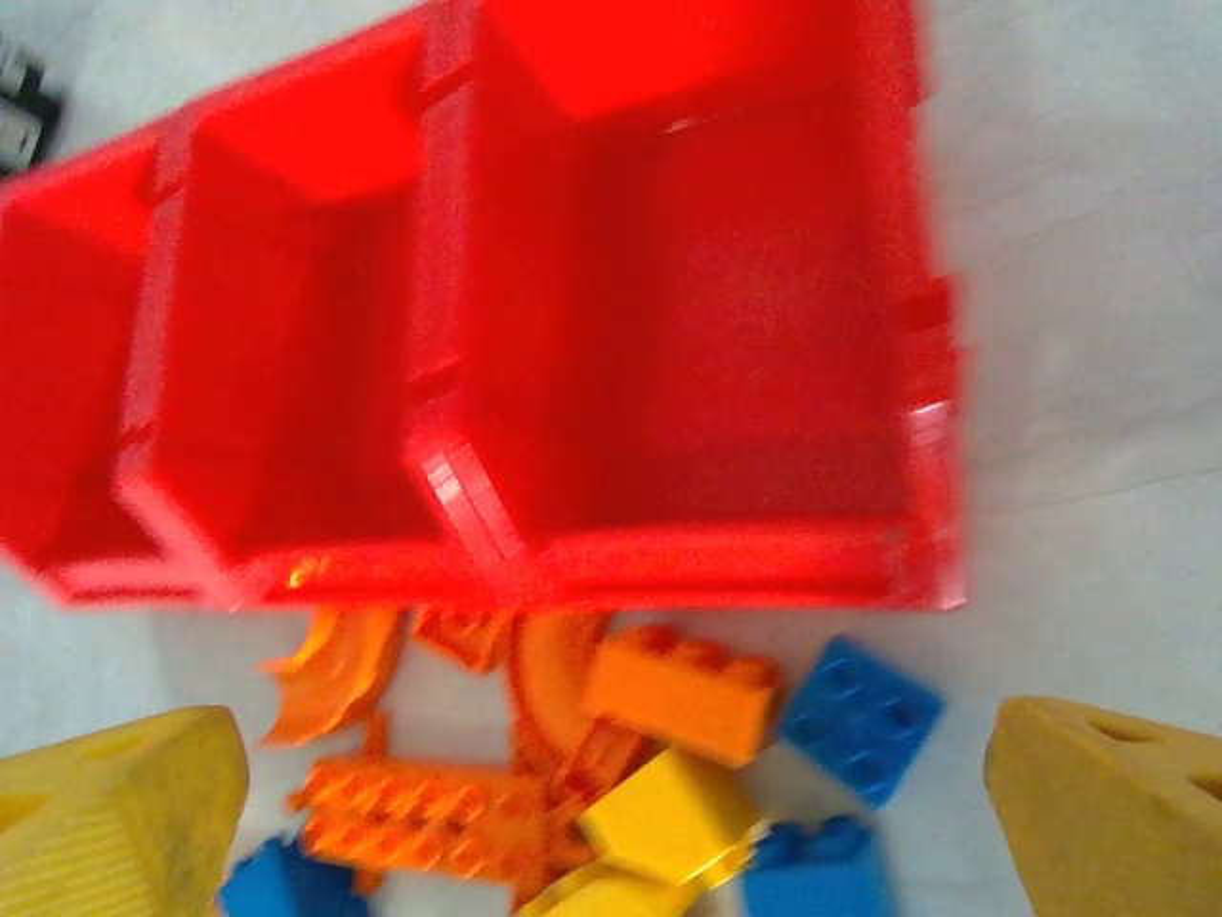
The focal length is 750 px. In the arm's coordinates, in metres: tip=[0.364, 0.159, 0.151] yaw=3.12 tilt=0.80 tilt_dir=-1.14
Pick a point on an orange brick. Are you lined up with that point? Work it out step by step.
Orange brick: pixel (678, 692)
Spot straight below the gripper: (799, 692)
Offset right in the picture ≈ -0.030 m
Offset up in the picture ≈ -0.001 m
Picture right, in the arm's axes = (cos(yaw), sin(yaw)) = (cos(3.12), sin(3.12)) = (-1.000, 0.022)
Picture up, in the arm's axes = (-sin(yaw), cos(yaw)) = (-0.022, -1.000)
Move = offset right × picture right + offset up × picture up = -0.030 × (-1.000, 0.022) + (-0.001) × (-0.022, -1.000) = (0.030, 0.000) m
Goal = tip + move = (0.364, 0.159) + (0.030, 0.000) = (0.394, 0.159) m
Length of the move = √(0.030² + 0.000²) = 0.030 m
Lined up (within 0.02 m)? 0.030 ≥ 0.02, so no
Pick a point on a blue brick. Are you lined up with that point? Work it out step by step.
Blue brick: pixel (863, 711)
Spot straight below the gripper: (799, 692)
Offset right in the picture ≈ 0.015 m
Offset up in the picture ≈ -0.005 m
Picture right, in the arm's axes = (cos(yaw), sin(yaw)) = (cos(3.12), sin(3.12)) = (-1.000, 0.022)
Picture up, in the arm's axes = (-sin(yaw), cos(yaw)) = (-0.022, -1.000)
Move = offset right × picture right + offset up × picture up = 0.015 × (-1.000, 0.022) + (-0.005) × (-0.022, -1.000) = (-0.015, 0.005) m
Goal = tip + move = (0.364, 0.159) + (-0.015, 0.005) = (0.349, 0.164) m
Length of the move = √((-0.015)² + 0.005²) = 0.016 m
Lined up (within 0.02 m)? 0.016 < 0.02, so yes
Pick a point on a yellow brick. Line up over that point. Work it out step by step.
Yellow brick: pixel (674, 812)
Spot straight below the gripper: (799, 692)
Offset right in the picture ≈ -0.033 m
Offset up in the picture ≈ -0.031 m
Picture right, in the arm's axes = (cos(yaw), sin(yaw)) = (cos(3.12), sin(3.12)) = (-1.000, 0.022)
Picture up, in the arm's axes = (-sin(yaw), cos(yaw)) = (-0.022, -1.000)
Move = offset right × picture right + offset up × picture up = -0.033 × (-1.000, 0.022) + (-0.031) × (-0.022, -1.000) = (0.034, 0.030) m
Goal = tip + move = (0.364, 0.159) + (0.034, 0.030) = (0.398, 0.189) m
Length of the move = √(0.034² + 0.030²) = 0.045 m
Already lined up (within 0.02 m)? 0.045 ≥ 0.02, so no
